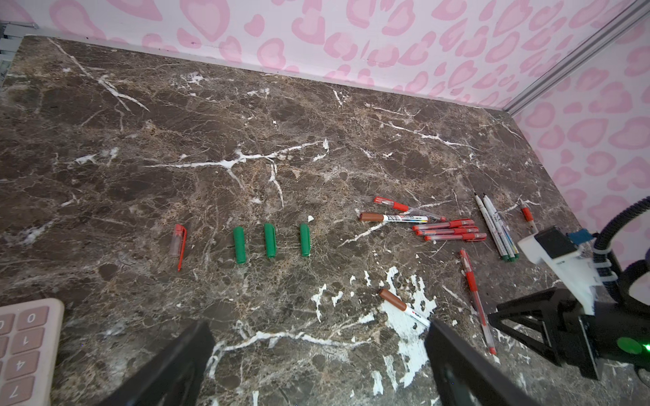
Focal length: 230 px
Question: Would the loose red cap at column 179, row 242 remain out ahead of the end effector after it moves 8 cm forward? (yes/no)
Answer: Yes

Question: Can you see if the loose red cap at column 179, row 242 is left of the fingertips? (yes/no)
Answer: Yes

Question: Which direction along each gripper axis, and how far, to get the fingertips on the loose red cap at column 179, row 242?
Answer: Left: 15.8 cm, down: 7.2 cm, forward: 16.1 cm

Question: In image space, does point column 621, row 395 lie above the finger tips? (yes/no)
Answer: No

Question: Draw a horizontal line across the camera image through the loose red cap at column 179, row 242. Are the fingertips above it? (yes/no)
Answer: No

